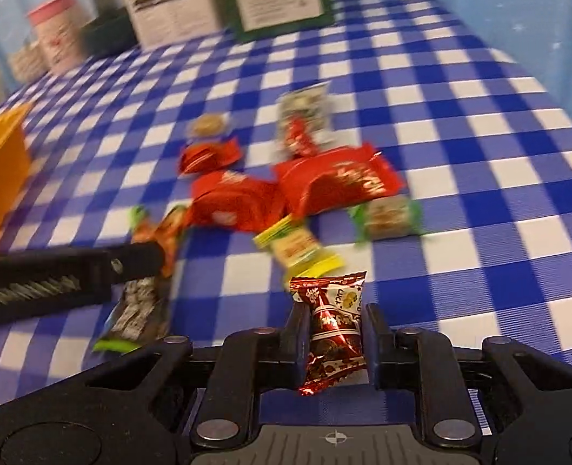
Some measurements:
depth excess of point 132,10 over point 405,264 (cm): 30.1
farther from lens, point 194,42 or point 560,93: point 560,93
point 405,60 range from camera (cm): 34.1
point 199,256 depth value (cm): 24.3
